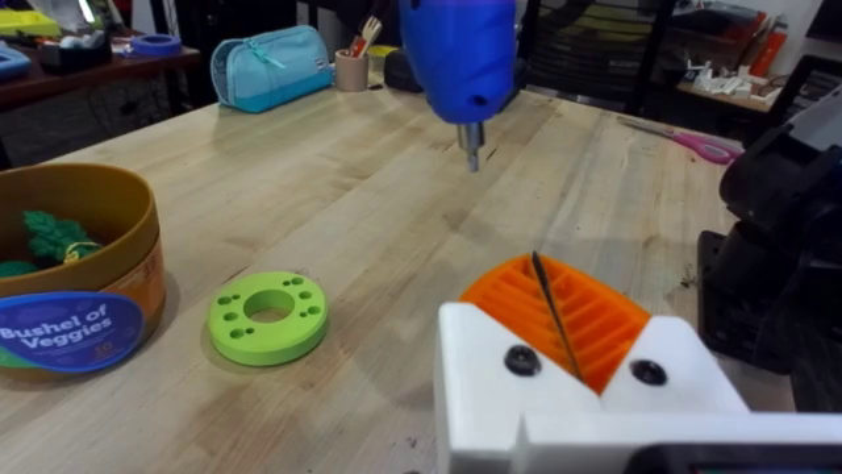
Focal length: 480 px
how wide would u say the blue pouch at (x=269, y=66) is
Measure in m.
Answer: Somewhere near 0.110 m.
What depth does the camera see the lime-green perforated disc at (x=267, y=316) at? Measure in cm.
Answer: I'd say 37.2 cm.
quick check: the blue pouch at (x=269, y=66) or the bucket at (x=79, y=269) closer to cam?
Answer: The bucket is closer to the camera.
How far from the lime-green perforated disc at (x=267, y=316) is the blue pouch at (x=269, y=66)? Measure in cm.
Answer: About 48.1 cm.
